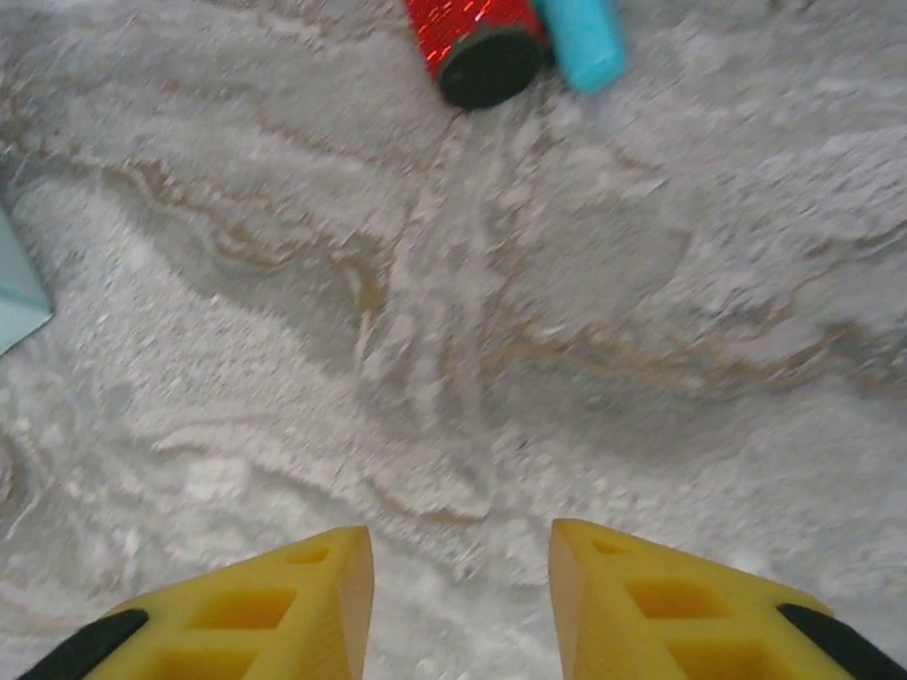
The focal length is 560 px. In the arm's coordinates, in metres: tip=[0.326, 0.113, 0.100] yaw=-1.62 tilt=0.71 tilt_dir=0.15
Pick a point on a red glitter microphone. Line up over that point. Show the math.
Red glitter microphone: at (483, 46)
Spot straight below the gripper: (506, 518)
Error right in the picture ≈ 0.003 m
Error up in the picture ≈ 0.141 m
Picture right, in the arm's axes = (cos(yaw), sin(yaw)) = (cos(-1.62), sin(-1.62)) = (-0.049, -0.999)
Picture up, in the arm's axes = (-sin(yaw), cos(yaw)) = (0.999, -0.049)
Move = error right × picture right + error up × picture up = 0.003 × (-0.049, -0.999) + 0.141 × (0.999, -0.049) = (0.141, -0.010) m
New position = tip + move = (0.326, 0.113) + (0.141, -0.010) = (0.467, 0.103) m
Distance to move = √(0.141² + (-0.010)²) = 0.141 m
Lined up before the move (within 0.02 m)? 0.141 ≥ 0.02, so no
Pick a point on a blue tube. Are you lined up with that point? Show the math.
Blue tube: at (584, 29)
Spot straight below the gripper: (506, 518)
Error right in the picture ≈ 0.035 m
Error up in the picture ≈ 0.150 m
Picture right, in the arm's axes = (cos(yaw), sin(yaw)) = (cos(-1.62), sin(-1.62)) = (-0.049, -0.999)
Picture up, in the arm's axes = (-sin(yaw), cos(yaw)) = (0.999, -0.049)
Move = error right × picture right + error up × picture up = 0.035 × (-0.049, -0.999) + 0.150 × (0.999, -0.049) = (0.148, -0.042) m
New position = tip + move = (0.326, 0.113) + (0.148, -0.042) = (0.474, 0.071) m
Distance to move = √(0.148² + (-0.042)²) = 0.154 m
Lined up (within 0.02 m)? 0.154 ≥ 0.02, so no
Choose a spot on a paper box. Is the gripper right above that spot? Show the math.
Paper box: at (26, 310)
Spot straight below the gripper: (506, 518)
Error right in the picture ≈ -0.172 m
Error up in the picture ≈ 0.076 m
Picture right, in the arm's axes = (cos(yaw), sin(yaw)) = (cos(-1.62), sin(-1.62)) = (-0.049, -0.999)
Picture up, in the arm's axes = (-sin(yaw), cos(yaw)) = (0.999, -0.049)
Move = error right × picture right + error up × picture up = -0.172 × (-0.049, -0.999) + 0.076 × (0.999, -0.049) = (0.084, 0.168) m
New position = tip + move = (0.326, 0.113) + (0.084, 0.168) = (0.410, 0.281) m
Distance to move = √(0.084² + 0.168²) = 0.188 m
Lined up (within 0.02 m)? 0.188 ≥ 0.02, so no
